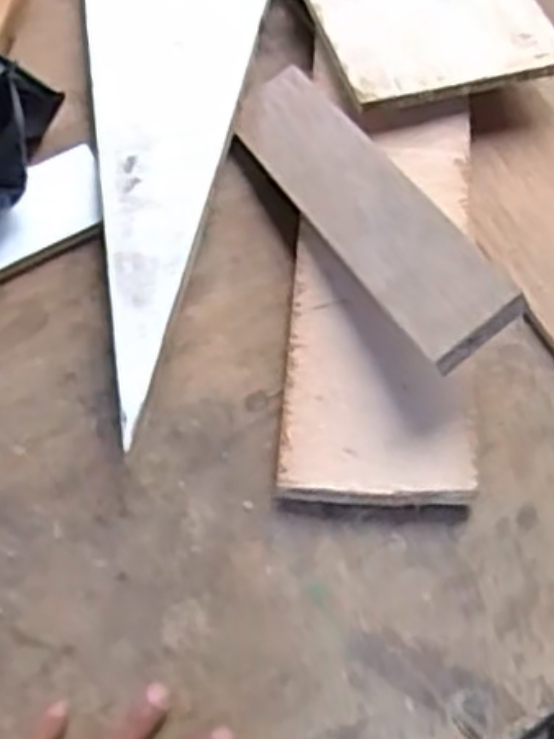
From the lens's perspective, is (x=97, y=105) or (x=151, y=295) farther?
(x=97, y=105)

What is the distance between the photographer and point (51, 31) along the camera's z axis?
2.564 ft

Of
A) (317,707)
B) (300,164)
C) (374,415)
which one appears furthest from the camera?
(300,164)

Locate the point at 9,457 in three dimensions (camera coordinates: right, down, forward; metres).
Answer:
(-0.157, 0.050, 0.624)

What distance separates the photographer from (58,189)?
0.703 metres

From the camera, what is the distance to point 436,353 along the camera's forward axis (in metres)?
0.568

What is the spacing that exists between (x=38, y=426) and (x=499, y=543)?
281 mm

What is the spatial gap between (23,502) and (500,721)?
288mm

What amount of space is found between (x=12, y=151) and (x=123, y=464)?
209 millimetres

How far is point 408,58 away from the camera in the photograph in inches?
27.36

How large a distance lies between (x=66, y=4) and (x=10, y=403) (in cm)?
35.4

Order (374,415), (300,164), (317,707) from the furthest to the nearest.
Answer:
(300,164)
(374,415)
(317,707)

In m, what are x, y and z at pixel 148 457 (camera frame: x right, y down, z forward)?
(-0.076, 0.051, 0.625)

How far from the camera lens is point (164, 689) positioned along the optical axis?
1.809 ft

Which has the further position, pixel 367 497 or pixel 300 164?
pixel 300 164

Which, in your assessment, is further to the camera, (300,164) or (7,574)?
(300,164)

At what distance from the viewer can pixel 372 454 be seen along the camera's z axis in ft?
1.973

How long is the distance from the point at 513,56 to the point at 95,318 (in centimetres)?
34.5

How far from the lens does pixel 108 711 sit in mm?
550

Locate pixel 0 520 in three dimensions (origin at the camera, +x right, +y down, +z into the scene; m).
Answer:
(-0.156, 0.083, 0.604)

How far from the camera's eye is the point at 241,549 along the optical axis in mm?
593

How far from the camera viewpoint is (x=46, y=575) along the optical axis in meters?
0.590

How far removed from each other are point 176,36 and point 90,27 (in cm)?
7.3
